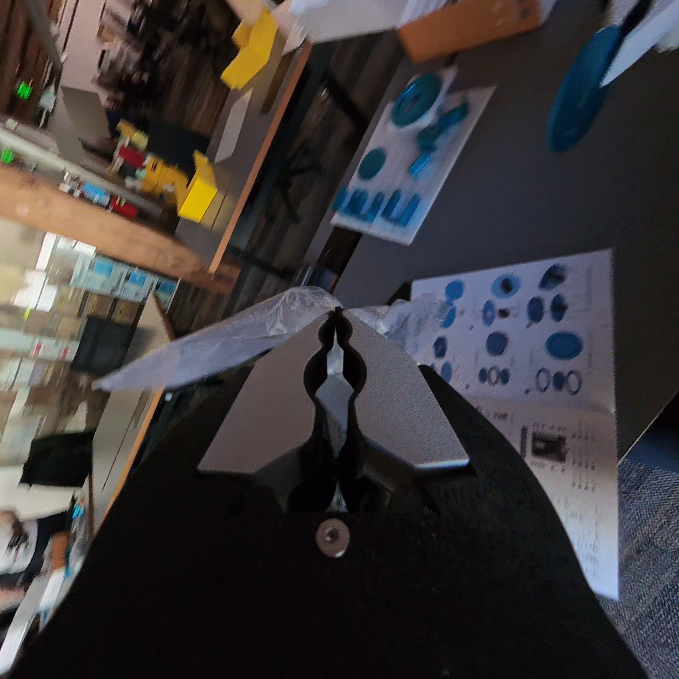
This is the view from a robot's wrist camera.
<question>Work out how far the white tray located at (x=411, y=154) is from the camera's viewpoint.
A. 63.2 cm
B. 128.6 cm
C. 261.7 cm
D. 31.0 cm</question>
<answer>A. 63.2 cm</answer>
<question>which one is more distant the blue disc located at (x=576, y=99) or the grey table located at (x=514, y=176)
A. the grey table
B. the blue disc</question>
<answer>A. the grey table</answer>
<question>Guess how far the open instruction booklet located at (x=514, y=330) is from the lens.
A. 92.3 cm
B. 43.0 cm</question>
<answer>B. 43.0 cm</answer>
